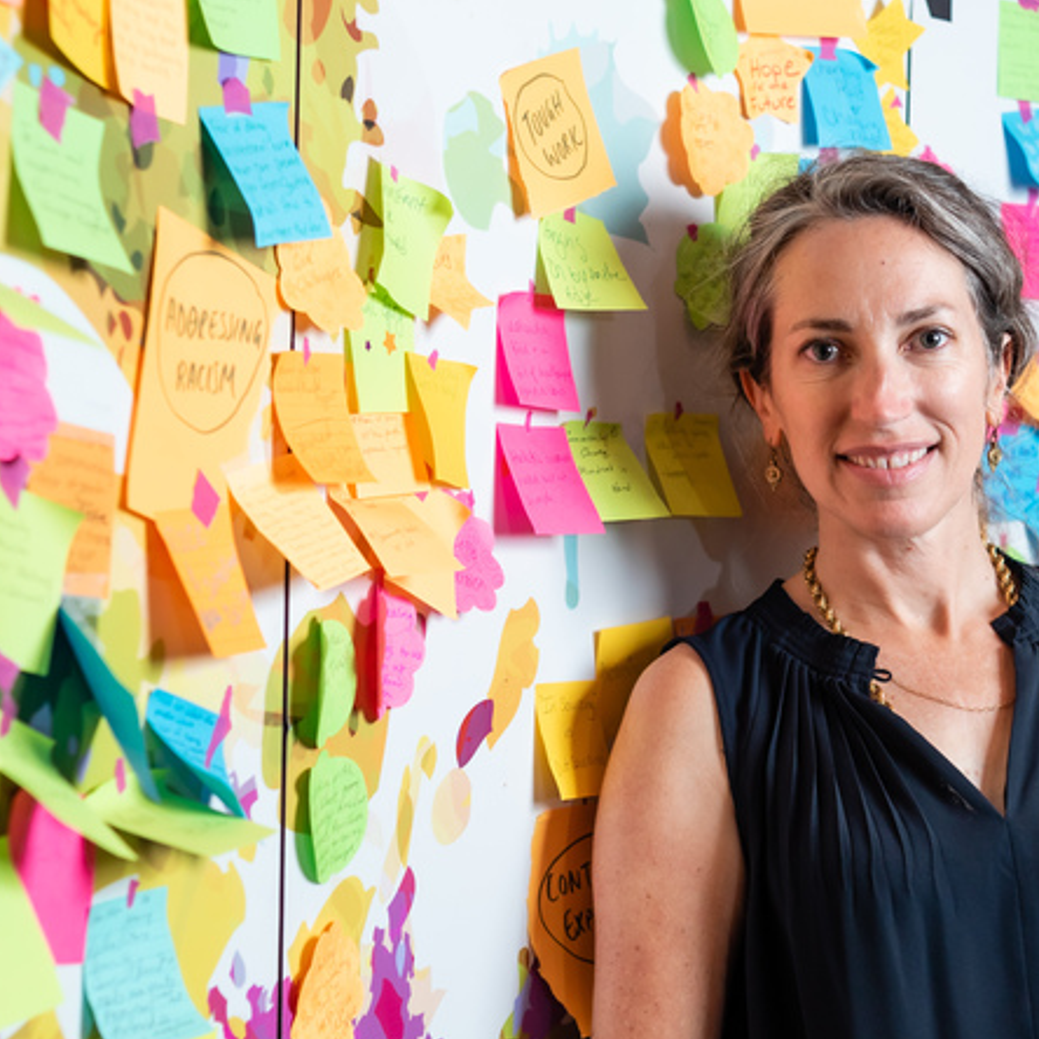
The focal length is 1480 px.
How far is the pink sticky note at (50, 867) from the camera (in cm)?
83.1
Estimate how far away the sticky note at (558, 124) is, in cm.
120.9
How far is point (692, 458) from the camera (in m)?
1.353
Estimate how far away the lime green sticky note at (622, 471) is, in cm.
127.7
